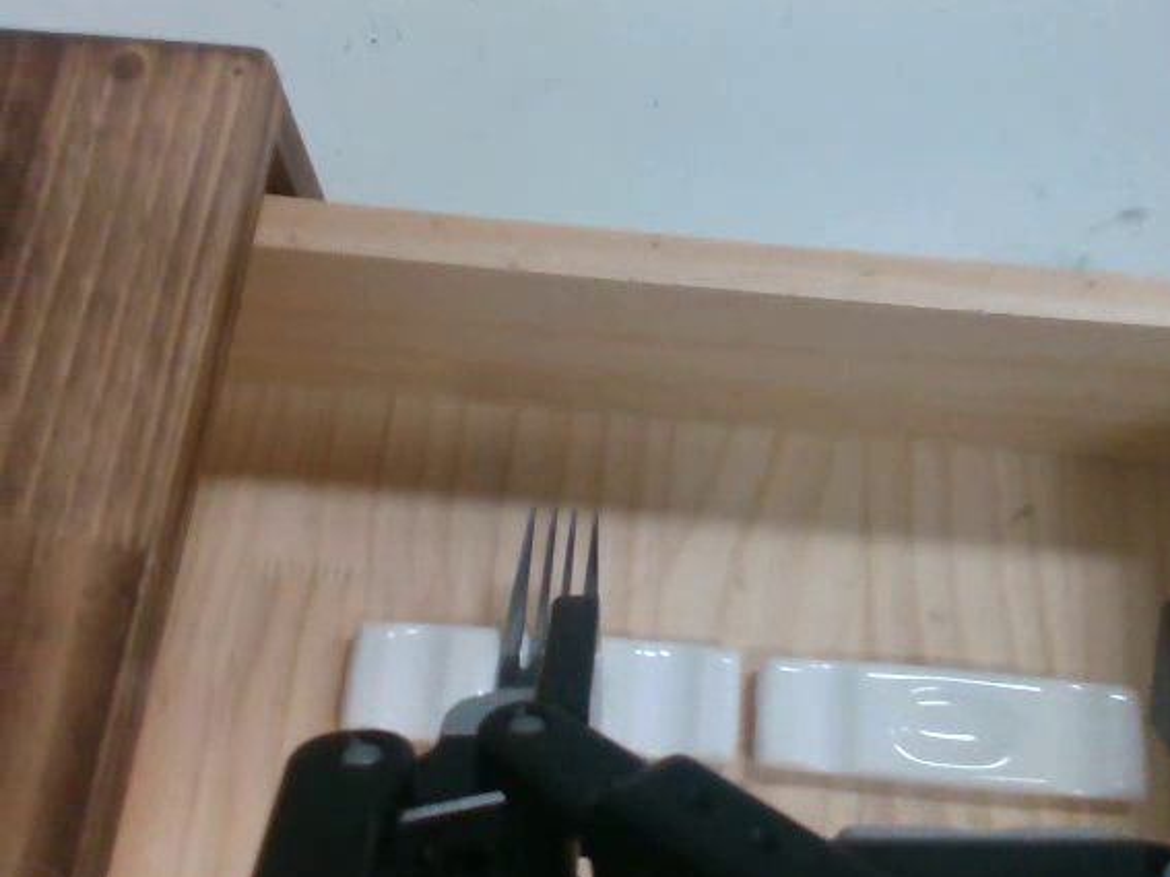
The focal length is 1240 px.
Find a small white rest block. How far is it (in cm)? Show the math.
Location: (900, 723)
Opposite edges: (757, 712), (1144, 743)
Size in pixels = √((1144 − 757)² + (743 − 712)²) = 388 px
Physical size ≈ 11.2 cm
Depth = focal length × physical size / size in pixels = 1240 × 11.2 / 388 = 35.8 cm
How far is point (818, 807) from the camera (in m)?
0.36
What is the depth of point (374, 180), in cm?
46.0
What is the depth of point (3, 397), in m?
0.28
